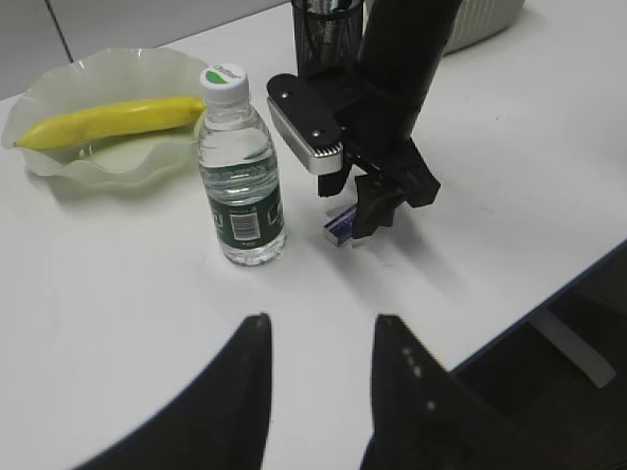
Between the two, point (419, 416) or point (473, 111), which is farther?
point (473, 111)

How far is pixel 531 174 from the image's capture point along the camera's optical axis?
19.93 inches

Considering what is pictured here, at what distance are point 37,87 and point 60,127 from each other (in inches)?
2.80

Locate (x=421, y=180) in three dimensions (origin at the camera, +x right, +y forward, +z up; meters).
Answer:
(0.073, 0.354, 0.037)

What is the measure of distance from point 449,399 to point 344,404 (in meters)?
0.297

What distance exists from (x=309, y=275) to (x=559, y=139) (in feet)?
1.000

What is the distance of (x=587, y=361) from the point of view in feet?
3.686

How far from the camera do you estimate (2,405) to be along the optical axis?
375 millimetres

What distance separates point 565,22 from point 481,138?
0.926 ft

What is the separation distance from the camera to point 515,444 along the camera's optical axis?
0.237 feet

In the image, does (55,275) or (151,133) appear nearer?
(55,275)

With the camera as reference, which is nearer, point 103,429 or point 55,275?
point 103,429

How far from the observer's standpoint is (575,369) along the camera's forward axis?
1.155m

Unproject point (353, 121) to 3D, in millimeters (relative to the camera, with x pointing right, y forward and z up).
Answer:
(27, 357, 79)

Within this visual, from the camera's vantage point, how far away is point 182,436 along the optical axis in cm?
7.3

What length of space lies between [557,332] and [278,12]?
0.892 meters

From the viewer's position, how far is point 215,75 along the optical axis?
335 mm

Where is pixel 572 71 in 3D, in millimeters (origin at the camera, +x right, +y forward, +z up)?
(305, 615, 193)

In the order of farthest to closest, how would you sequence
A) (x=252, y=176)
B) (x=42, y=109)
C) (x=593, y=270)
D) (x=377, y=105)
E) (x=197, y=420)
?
(x=42, y=109) → (x=593, y=270) → (x=252, y=176) → (x=377, y=105) → (x=197, y=420)

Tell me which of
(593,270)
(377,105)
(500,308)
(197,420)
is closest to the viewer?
(197,420)

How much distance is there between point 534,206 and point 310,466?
0.300 m

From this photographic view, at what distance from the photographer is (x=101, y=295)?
1.421 ft

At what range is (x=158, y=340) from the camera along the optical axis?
0.404 m
